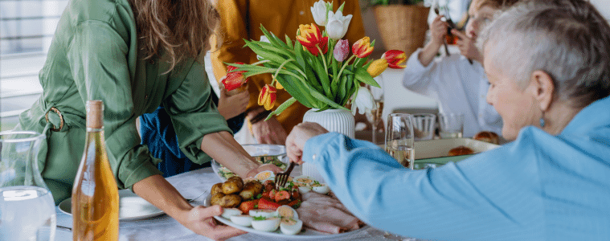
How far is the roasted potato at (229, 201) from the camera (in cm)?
93.1
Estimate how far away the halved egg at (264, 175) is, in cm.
112.8
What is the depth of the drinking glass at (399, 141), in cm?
104.7
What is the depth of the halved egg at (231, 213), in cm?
88.2
